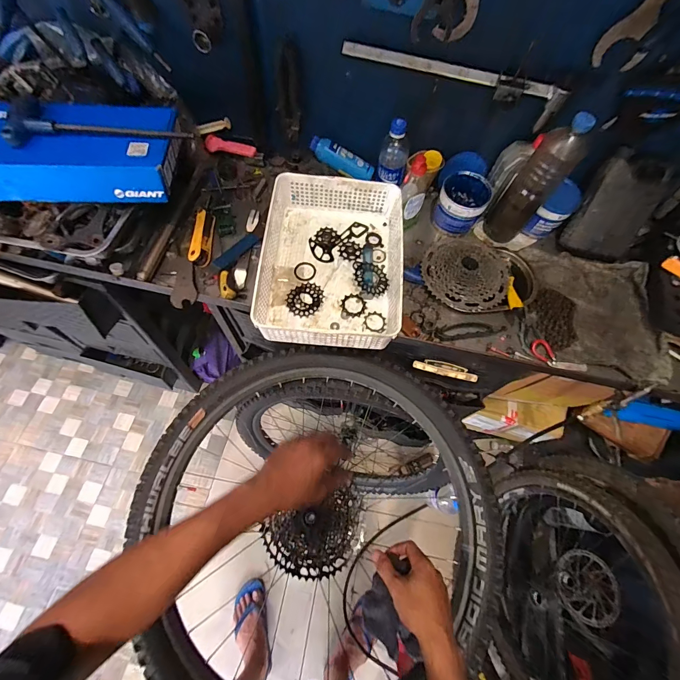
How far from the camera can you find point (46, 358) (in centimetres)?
145.8

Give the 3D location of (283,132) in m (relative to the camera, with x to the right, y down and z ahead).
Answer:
(-0.126, -0.463, 0.754)

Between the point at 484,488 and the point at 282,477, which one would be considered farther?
the point at 484,488

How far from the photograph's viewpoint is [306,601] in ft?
3.686

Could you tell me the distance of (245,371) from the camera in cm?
73.9

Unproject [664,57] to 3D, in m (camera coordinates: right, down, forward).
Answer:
(0.504, -0.440, 0.526)

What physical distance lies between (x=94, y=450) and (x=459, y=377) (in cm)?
140.0

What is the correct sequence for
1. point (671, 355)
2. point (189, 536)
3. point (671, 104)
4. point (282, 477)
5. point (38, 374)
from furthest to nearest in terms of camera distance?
point (38, 374)
point (671, 355)
point (671, 104)
point (282, 477)
point (189, 536)

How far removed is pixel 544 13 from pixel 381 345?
0.547 metres

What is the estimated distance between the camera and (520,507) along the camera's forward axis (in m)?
1.221

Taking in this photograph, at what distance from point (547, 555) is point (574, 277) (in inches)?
41.24

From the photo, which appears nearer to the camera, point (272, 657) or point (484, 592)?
point (484, 592)

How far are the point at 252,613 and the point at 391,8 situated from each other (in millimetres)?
1558

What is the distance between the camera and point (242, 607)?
110.3 centimetres

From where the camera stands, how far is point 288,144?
0.774 metres

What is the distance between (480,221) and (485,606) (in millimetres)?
747

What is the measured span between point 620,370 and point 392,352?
0.433m

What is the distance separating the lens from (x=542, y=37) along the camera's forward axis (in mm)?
516

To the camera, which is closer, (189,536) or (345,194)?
(189,536)

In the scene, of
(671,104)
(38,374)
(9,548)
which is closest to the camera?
(671,104)

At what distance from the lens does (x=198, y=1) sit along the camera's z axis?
1.883ft

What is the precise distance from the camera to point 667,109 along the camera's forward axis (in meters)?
0.553

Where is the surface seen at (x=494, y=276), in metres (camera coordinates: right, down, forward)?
(0.309, -0.126, 0.674)
